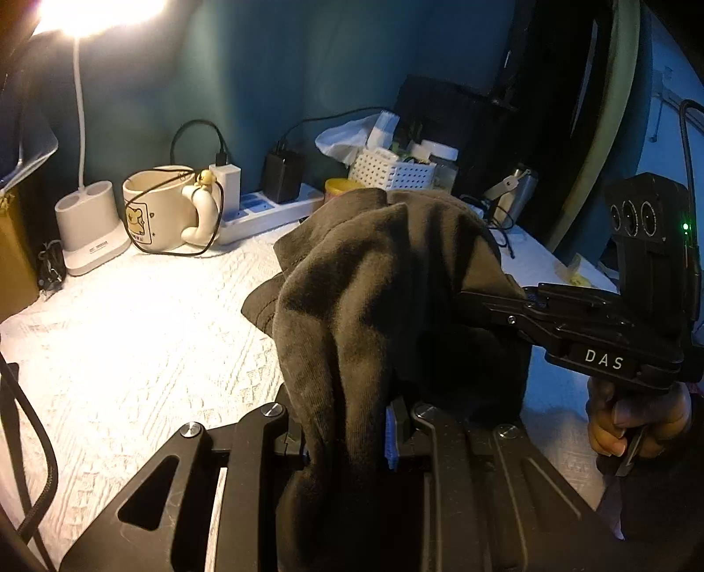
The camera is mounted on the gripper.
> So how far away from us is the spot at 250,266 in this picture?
roughly 28.0 cm
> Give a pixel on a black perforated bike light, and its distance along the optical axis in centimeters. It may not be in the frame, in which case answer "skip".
skip
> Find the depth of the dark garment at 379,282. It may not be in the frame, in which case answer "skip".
roughly 9.0 cm
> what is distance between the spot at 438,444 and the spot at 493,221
roughly 58.0 cm
